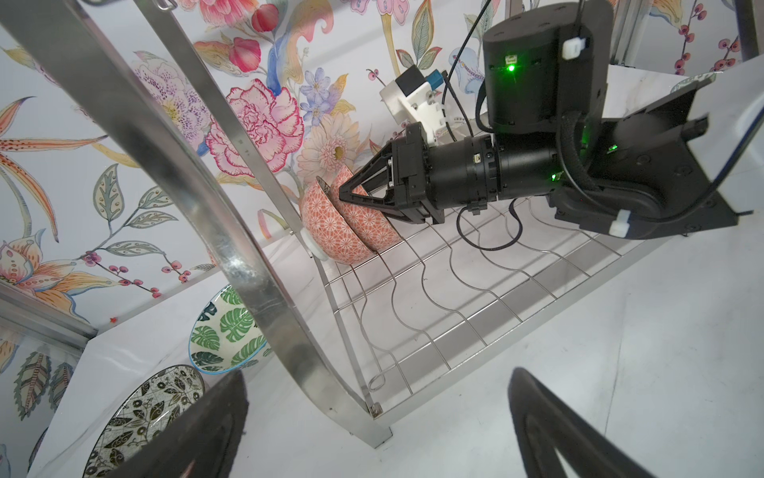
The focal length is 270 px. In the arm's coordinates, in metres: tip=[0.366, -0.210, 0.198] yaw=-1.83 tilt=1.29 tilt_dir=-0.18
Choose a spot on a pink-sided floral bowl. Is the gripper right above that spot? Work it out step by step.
Pink-sided floral bowl: at (335, 238)
Where the gripper would land: (440, 470)
Error right in the image: about -0.070 m
Error up in the image: about 0.171 m
Image right, in the arm's axes = (cos(yaw), sin(yaw)) = (cos(-1.83), sin(-1.83)) = (-0.256, -0.967)
Image up, in the arm's axes = (-sin(yaw), cos(yaw)) = (0.967, -0.256)
Move = error right * image right + error up * image up = -0.070 * (-0.256, -0.967) + 0.171 * (0.967, -0.256) = (0.183, 0.024) m
New position = tip + move = (0.366, -0.210) + (0.183, 0.024) = (0.549, -0.186) m
Length of the move = sqrt(0.183^2 + 0.024^2) = 0.185 m
Lined up (within 0.02 m)? 0.185 >= 0.02, so no
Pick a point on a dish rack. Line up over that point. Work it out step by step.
Dish rack: at (439, 302)
Where the gripper would land: (440, 470)
Error right in the image: about 0.023 m
Error up in the image: about 0.141 m
Image right, in the arm's axes = (cos(yaw), sin(yaw)) = (cos(-1.83), sin(-1.83)) = (-0.256, -0.967)
Image up, in the arm's axes = (-sin(yaw), cos(yaw)) = (0.967, -0.256)
Move = error right * image right + error up * image up = 0.023 * (-0.256, -0.967) + 0.141 * (0.967, -0.256) = (0.130, -0.058) m
New position = tip + move = (0.366, -0.210) + (0.130, -0.058) = (0.496, -0.268) m
Length of the move = sqrt(0.130^2 + (-0.058)^2) = 0.142 m
Lined up before moving (within 0.02 m)? 0.142 >= 0.02, so no
